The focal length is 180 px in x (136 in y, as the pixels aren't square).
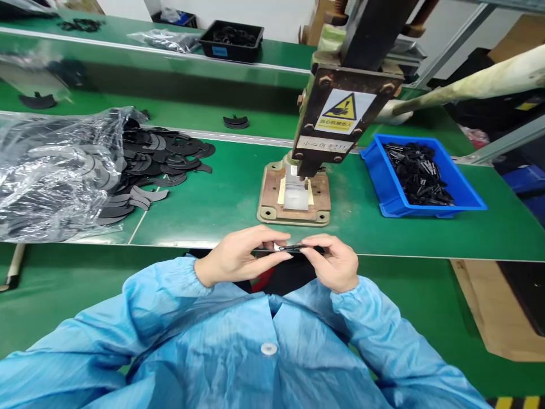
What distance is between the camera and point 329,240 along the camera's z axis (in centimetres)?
27.9

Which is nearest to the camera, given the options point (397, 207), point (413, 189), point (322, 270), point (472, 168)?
point (322, 270)

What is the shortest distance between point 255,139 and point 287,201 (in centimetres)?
32.2

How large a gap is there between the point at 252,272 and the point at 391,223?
39.5cm

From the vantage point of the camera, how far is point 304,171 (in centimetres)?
31.7

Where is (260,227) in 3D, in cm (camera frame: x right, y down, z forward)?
(-1.7, 4.7, 27.4)

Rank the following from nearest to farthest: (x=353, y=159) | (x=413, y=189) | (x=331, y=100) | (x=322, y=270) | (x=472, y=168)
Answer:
(x=331, y=100)
(x=322, y=270)
(x=413, y=189)
(x=353, y=159)
(x=472, y=168)

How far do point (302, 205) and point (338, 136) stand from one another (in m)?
0.19

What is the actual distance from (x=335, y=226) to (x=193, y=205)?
13.26 inches

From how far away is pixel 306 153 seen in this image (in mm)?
262

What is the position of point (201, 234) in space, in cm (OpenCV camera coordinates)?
(-14.6, 8.2, 38.3)

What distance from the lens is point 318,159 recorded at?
276mm

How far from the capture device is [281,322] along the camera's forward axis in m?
0.27

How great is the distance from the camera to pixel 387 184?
0.45 meters

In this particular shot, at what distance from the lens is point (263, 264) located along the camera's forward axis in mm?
265

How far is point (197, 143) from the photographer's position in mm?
526

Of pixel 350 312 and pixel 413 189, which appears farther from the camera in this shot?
pixel 413 189

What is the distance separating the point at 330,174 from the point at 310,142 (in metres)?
0.30

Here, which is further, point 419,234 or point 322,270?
point 419,234

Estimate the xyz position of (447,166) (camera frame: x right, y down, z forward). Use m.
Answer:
(0.510, -0.146, 0.499)

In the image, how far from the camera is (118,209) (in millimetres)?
401

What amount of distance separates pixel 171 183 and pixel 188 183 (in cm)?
3.9

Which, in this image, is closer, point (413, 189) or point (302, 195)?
point (302, 195)
